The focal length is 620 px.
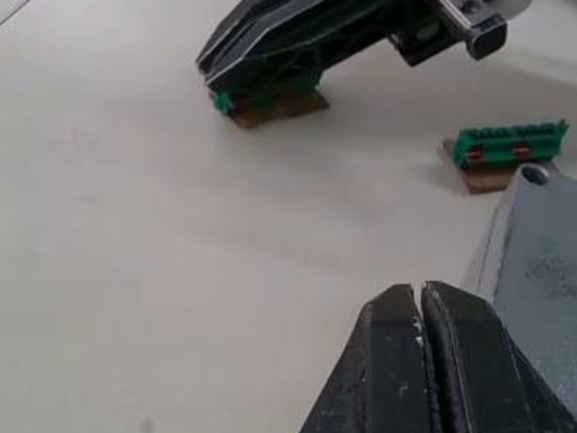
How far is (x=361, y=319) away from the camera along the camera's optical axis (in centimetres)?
8.0

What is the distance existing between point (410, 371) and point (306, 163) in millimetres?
153

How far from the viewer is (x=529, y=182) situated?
0.488 ft

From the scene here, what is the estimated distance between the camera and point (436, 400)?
0.065 meters

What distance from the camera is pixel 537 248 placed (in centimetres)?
13.3

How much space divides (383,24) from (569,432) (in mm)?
183

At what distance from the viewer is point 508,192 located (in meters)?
0.151

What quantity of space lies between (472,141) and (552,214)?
0.229 feet

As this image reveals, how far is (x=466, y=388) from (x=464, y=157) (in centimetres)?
15.7

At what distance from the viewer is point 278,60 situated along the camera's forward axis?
22.1 centimetres

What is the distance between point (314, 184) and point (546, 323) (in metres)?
0.107

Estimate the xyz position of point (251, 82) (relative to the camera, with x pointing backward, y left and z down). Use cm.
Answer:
(-22.5, 1.2, -4.7)

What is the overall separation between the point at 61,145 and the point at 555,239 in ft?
0.529

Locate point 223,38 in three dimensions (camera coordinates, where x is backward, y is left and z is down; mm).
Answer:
(-231, 23, -63)

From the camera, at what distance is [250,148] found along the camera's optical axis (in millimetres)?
219

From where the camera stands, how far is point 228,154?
0.712ft

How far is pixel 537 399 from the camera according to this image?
0.063 metres

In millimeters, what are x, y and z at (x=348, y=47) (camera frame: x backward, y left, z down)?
(-225, -22, -60)
